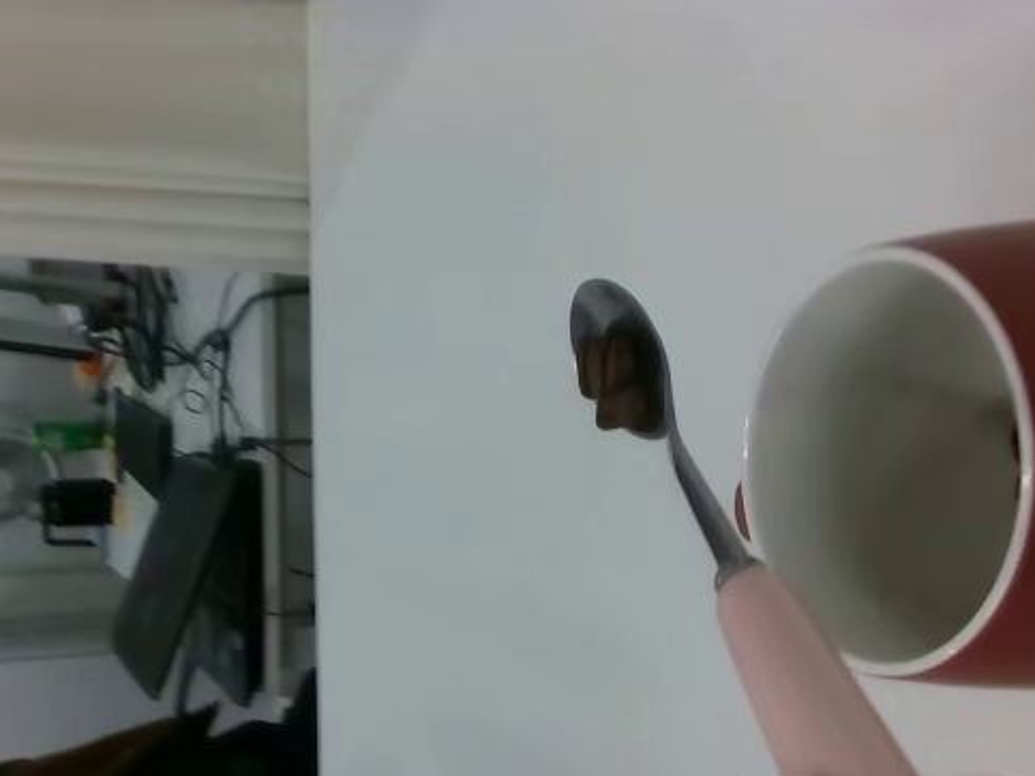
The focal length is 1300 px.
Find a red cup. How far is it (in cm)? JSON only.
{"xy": [901, 485], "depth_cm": 27.4}
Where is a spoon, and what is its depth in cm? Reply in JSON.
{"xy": [830, 742], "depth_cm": 12.4}
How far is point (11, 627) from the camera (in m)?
2.787
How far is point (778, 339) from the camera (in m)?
0.265
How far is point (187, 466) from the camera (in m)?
1.492
